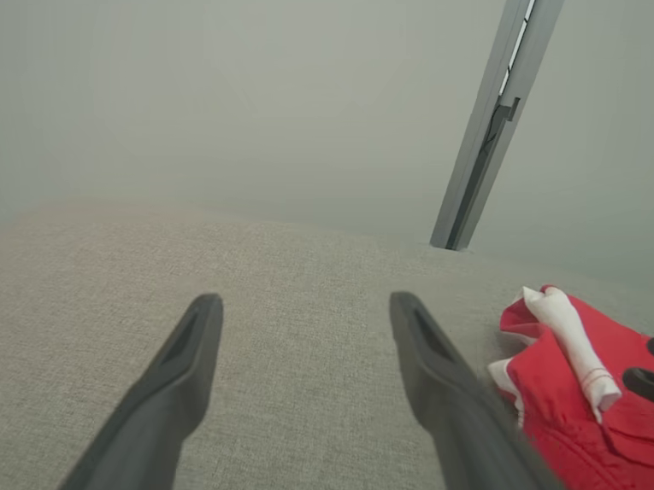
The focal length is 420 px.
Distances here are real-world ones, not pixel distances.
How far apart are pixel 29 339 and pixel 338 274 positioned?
9.01 inches

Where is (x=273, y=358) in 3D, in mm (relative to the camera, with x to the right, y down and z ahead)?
(-33, 71, 257)

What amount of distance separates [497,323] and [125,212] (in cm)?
37.3

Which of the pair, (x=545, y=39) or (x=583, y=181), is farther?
(x=583, y=181)

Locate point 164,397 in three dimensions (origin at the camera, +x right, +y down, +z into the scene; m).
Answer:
(-0.029, 0.027, 0.071)

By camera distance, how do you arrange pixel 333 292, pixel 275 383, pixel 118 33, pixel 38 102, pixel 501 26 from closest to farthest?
pixel 275 383, pixel 333 292, pixel 501 26, pixel 118 33, pixel 38 102

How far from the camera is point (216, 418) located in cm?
21.4

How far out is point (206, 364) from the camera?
8.6cm

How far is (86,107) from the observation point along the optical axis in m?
0.733

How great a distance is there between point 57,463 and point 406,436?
17.3 centimetres

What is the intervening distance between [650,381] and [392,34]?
1.906ft

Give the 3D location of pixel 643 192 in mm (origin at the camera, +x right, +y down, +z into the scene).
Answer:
(500, -83, 676)

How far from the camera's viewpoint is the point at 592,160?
0.668 m

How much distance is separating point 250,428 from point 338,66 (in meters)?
0.576

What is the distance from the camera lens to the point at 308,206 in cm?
75.9

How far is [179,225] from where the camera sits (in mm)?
417

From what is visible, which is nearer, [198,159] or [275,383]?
[275,383]

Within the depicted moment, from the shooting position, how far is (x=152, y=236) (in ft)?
1.271

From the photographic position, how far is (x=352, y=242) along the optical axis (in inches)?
17.41

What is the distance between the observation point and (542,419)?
0.193 meters

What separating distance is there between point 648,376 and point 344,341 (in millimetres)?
165

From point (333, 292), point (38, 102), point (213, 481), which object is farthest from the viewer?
point (38, 102)

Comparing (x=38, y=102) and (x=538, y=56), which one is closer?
(x=538, y=56)
